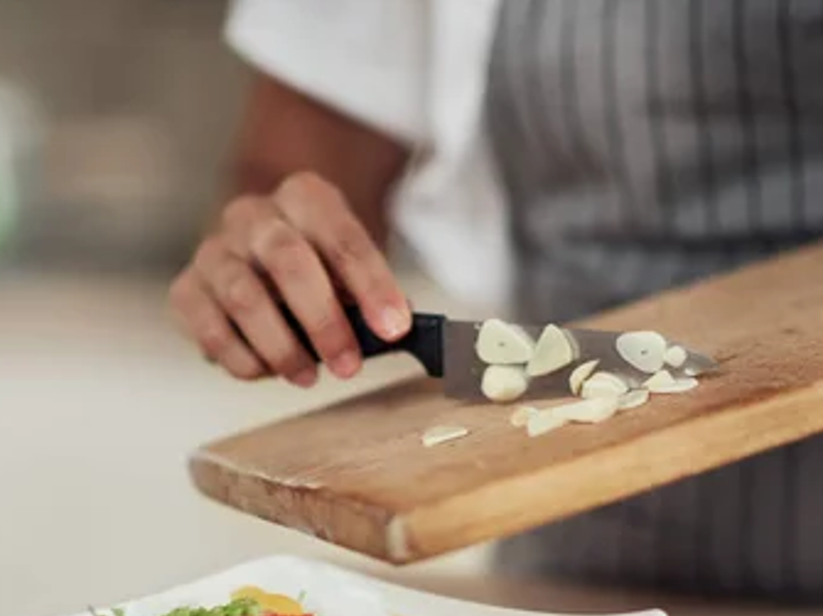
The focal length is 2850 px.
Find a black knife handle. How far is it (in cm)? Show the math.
Location: (382, 347)
Endpoints: (288, 325), (440, 344)
Apparent size = √((440 − 288)² + (344 − 325)²) = 153 px
Physical size ≈ 6.7 cm
Depth = focal length × physical size / apparent size = 2850 × 6.7 / 153 = 124.8 cm
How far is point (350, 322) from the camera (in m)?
1.266
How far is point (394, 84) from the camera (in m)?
1.607
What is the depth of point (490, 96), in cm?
154.1
